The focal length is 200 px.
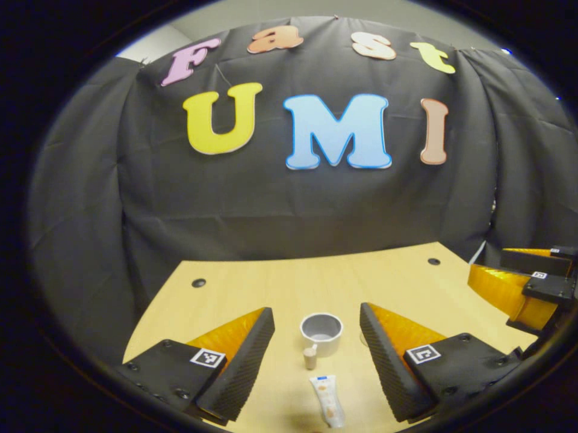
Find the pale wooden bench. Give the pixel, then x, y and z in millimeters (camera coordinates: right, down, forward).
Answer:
(242, 288), at (-160, 268, 584)

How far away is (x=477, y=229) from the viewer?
0.68m

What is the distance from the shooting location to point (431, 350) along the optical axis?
0.166 feet

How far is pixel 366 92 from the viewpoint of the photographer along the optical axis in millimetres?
566

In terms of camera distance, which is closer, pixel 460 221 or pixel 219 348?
pixel 219 348

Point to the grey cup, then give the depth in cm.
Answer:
(321,332), 36.7 cm

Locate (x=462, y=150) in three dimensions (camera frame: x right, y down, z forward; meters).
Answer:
(0.780, -0.369, 0.570)

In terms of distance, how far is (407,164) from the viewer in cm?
64.4

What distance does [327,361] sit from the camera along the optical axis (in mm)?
298

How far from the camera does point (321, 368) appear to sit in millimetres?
280

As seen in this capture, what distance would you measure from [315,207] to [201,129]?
599 millimetres

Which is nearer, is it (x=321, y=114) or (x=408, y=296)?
(x=408, y=296)

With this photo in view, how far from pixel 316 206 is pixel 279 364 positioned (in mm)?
605

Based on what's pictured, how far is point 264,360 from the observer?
0.31 metres

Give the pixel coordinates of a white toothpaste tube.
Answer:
(329, 404)

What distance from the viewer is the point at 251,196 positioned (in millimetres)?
734

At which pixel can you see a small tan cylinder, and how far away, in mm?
(310, 357), 254 mm

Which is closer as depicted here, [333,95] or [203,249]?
[333,95]

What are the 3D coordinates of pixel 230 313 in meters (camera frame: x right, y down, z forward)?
(-0.176, 0.307, 0.467)

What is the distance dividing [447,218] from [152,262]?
155.0 cm

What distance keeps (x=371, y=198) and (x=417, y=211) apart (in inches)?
9.16
